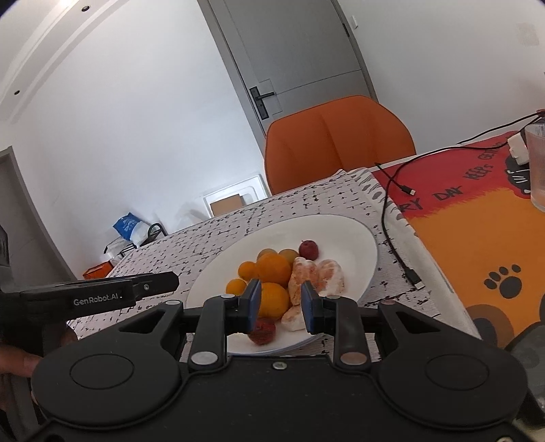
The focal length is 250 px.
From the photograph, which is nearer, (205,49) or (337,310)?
(337,310)

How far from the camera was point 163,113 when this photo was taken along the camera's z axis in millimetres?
1615

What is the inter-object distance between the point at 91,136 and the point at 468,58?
8.278ft

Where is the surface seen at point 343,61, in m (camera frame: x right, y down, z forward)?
(0.428, -1.111, 1.429)

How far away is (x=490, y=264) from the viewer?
18.6cm

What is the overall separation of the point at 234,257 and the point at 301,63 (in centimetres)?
160.1

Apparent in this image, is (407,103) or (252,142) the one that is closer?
(407,103)

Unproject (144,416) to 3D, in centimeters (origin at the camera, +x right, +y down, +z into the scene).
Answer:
(-2.6, 3.7, 3.3)

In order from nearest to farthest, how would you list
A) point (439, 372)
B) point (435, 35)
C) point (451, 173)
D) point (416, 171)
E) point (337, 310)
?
1. point (439, 372)
2. point (337, 310)
3. point (451, 173)
4. point (416, 171)
5. point (435, 35)

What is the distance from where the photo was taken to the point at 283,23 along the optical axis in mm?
1320

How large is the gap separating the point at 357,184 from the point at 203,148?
1.541 m

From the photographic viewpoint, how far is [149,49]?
54.32 inches

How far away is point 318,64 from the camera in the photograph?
56.96 inches

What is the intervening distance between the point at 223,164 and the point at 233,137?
0.216 meters

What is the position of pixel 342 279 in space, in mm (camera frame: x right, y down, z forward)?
(58, 52, 230)

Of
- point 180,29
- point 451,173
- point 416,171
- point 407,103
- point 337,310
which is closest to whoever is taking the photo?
point 337,310

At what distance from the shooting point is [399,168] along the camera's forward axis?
466 mm

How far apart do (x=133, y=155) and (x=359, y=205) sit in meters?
1.967

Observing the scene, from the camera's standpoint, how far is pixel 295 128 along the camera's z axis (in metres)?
0.774

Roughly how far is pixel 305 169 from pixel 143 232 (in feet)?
5.391

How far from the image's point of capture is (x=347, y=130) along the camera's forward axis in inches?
30.43

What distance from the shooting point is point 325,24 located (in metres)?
1.311
